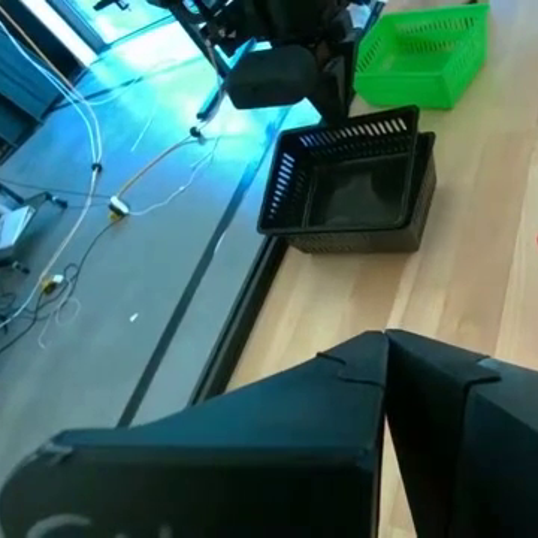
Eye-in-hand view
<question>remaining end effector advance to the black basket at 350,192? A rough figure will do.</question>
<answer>41cm more.</answer>
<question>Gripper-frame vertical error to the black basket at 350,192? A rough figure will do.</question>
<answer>It's 4cm down in the gripper's frame.</answer>
